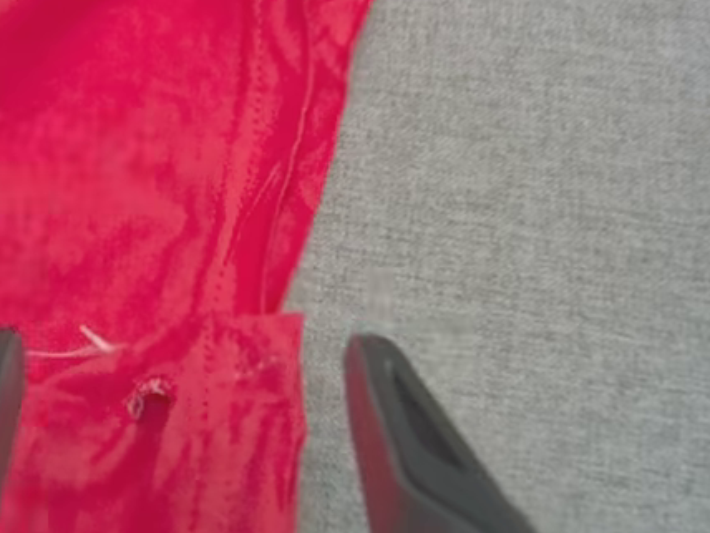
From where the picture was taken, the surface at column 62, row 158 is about 16.0 cm away.
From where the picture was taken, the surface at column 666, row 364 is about 16.6 cm away.
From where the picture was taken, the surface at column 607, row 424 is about 16.1 cm away.
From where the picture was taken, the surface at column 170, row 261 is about 15.7 cm away.
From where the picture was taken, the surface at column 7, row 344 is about 9.1 cm away.
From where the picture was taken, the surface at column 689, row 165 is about 18.1 cm away.
